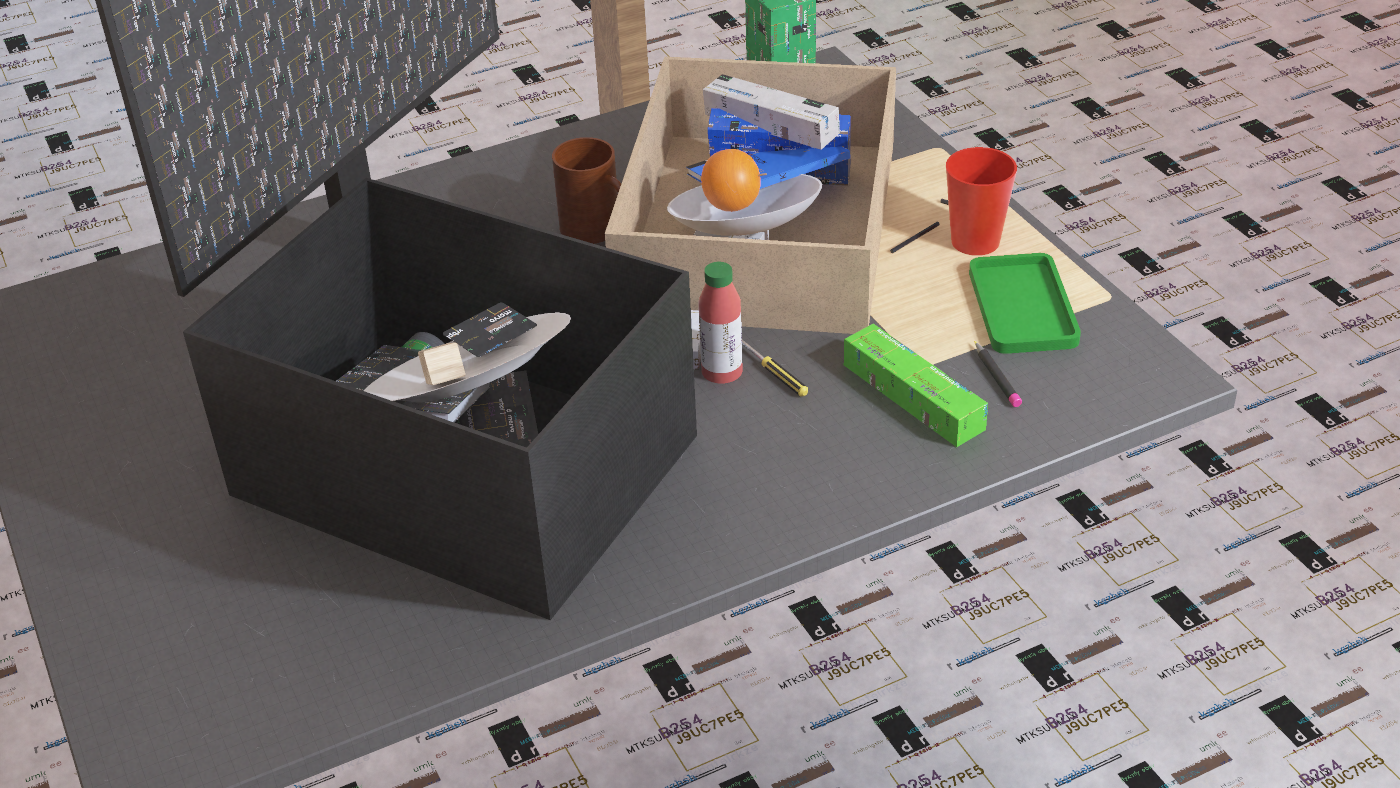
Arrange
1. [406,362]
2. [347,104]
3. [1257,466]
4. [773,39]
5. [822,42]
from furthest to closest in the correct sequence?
[822,42] → [1257,466] → [773,39] → [347,104] → [406,362]

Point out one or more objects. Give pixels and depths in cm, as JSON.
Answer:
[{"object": "tray", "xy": [1024, 303], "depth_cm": 208.5}]

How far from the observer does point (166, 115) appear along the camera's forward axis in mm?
1807

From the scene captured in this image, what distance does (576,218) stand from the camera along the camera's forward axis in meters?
2.191

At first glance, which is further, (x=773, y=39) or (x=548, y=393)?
(x=773, y=39)

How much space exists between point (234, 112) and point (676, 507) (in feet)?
2.065

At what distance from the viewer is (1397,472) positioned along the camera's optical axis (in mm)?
2964

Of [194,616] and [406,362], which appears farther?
[406,362]

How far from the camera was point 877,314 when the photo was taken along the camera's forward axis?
6.838 ft

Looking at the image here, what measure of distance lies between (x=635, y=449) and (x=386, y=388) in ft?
0.859

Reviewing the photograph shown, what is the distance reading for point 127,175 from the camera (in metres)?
3.799

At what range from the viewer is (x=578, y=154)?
2214 mm

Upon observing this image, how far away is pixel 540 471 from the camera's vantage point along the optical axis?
162.6 centimetres

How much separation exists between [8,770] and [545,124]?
1.850 m

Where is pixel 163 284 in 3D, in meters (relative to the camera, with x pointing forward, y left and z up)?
(2.181, 0.655, 0.134)

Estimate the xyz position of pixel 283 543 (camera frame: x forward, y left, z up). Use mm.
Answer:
(1830, 426, -153)

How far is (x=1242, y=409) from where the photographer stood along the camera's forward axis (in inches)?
121.98

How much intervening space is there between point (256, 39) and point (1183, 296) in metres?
2.010
